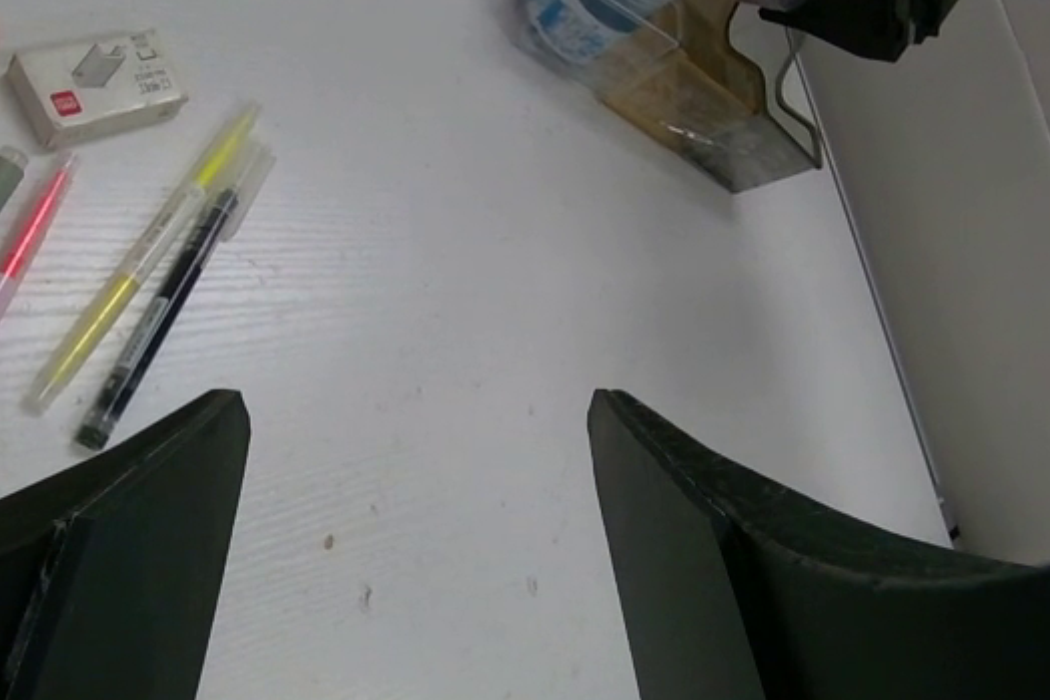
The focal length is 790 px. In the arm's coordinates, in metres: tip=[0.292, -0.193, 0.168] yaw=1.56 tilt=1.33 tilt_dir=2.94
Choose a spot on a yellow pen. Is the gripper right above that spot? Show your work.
Yellow pen: pixel (185, 203)
Where the gripper would land: (151, 508)
Offset right in the picture ≈ -0.004 m
Offset up in the picture ≈ 0.114 m
Picture right, in the arm's axes = (cos(yaw), sin(yaw)) = (cos(1.56), sin(1.56)) = (0.011, 1.000)
Picture up, in the arm's axes = (-sin(yaw), cos(yaw)) = (-1.000, 0.011)
Move = offset right · picture right + offset up · picture up = -0.004 · (0.011, 1.000) + 0.114 · (-1.000, 0.011) = (-0.114, -0.003) m
Goal = tip + move = (0.292, -0.193) + (-0.114, -0.003) = (0.178, -0.196) m
Length of the move = √((-0.114)² + (-0.003)²) = 0.114 m
Lined up (within 0.02 m)? 0.114 ≥ 0.02, so no
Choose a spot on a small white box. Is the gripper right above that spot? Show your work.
Small white box: pixel (87, 89)
Where the gripper would land: (151, 508)
Offset right in the picture ≈ -0.048 m
Offset up in the picture ≈ 0.140 m
Picture right, in the arm's axes = (cos(yaw), sin(yaw)) = (cos(1.56), sin(1.56)) = (0.011, 1.000)
Picture up, in the arm's axes = (-sin(yaw), cos(yaw)) = (-1.000, 0.011)
Move = offset right · picture right + offset up · picture up = -0.048 · (0.011, 1.000) + 0.140 · (-1.000, 0.011) = (-0.141, -0.046) m
Goal = tip + move = (0.292, -0.193) + (-0.141, -0.046) = (0.151, -0.239) m
Length of the move = √((-0.141)² + (-0.046)²) = 0.148 m
Lined up (within 0.02 m)? 0.148 ≥ 0.02, so no
